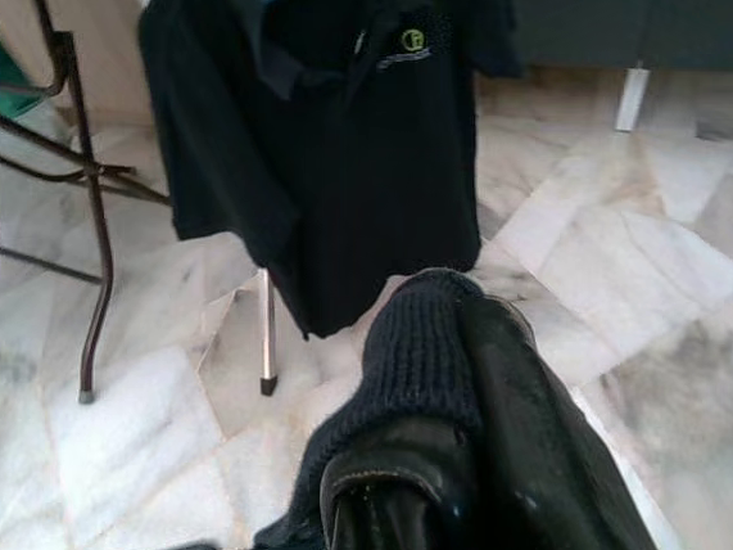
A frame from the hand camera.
The depth of the spot at pixel (462, 213) is 32.8 inches.
Of the spot at pixel (596, 305) and the spot at pixel (724, 149), the one sitting further away is the spot at pixel (724, 149).
Along the camera's viewing axis, the spot at pixel (265, 450) is 35.2 inches out.
Weighing the spot at pixel (317, 79) against the spot at pixel (578, 186) for camera distance, the nearer is the spot at pixel (317, 79).
The camera is separated from the spot at pixel (71, 287) by 49.0 inches.
The Euclidean distance from the spot at pixel (265, 450) to the spot at pixel (596, 305) measures 25.9 inches.
